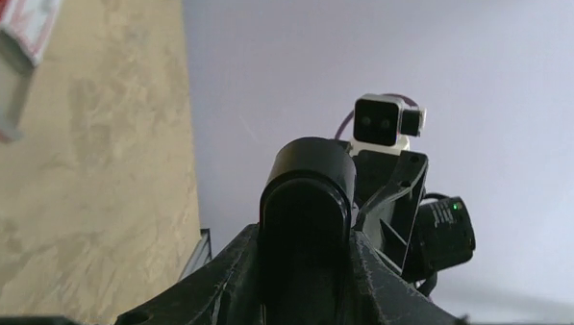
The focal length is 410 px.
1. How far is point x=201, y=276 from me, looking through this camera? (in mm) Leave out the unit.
98
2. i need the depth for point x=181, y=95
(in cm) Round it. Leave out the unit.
68
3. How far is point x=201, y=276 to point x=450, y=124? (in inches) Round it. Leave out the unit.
31
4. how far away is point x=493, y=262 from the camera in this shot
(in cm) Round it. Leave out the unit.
85
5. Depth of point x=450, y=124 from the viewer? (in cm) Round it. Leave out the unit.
79
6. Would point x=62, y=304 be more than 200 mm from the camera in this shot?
Yes
